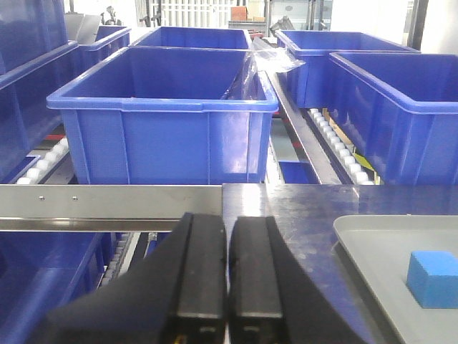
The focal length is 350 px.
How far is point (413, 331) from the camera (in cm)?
28.9
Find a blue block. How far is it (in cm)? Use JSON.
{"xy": [434, 278], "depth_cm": 29.7}
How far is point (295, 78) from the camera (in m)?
1.036
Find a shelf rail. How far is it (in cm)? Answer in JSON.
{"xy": [108, 206], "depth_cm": 60.5}
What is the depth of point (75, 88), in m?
0.604
